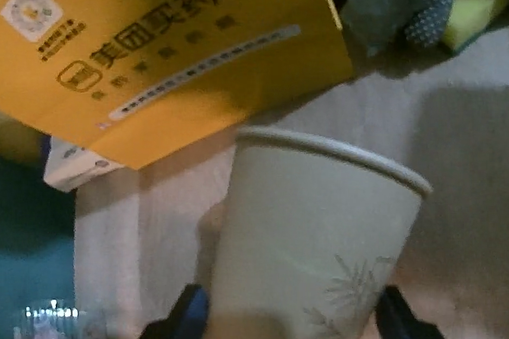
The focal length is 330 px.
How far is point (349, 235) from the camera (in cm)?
8.6
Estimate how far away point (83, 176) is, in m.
0.188
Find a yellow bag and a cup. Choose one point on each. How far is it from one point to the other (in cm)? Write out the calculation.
Yellow bag: pixel (129, 6), depth ≈ 7.6 cm
Cup: pixel (319, 219), depth ≈ 8.5 cm
Difference across the image ≈ 8.2 cm
Depth difference = 8.5 − 7.6 = 0.9 cm
Distance = √(difference across the image² + depth difference²) = √(8.2² + 0.9²) = 8.2 cm
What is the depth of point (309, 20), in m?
0.106
